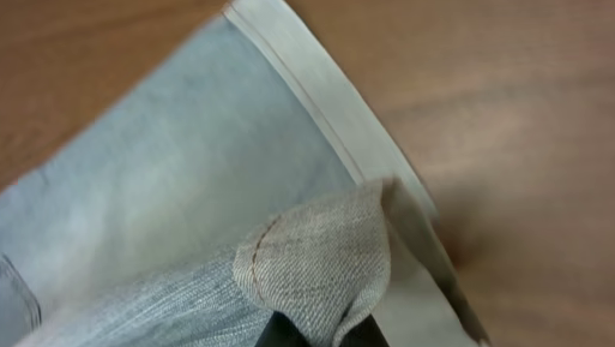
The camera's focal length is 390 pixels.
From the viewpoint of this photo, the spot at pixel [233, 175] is 27.8 centimetres away.
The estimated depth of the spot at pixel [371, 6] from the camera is 24.9 centimetres.
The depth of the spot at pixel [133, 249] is 30.6 centimetres.
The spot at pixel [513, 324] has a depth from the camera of 20.5 centimetres.
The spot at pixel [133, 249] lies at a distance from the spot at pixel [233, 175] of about 10.4 centimetres.
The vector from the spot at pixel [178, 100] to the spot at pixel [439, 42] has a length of 19.4 centimetres.
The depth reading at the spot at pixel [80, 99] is 34.1 centimetres.
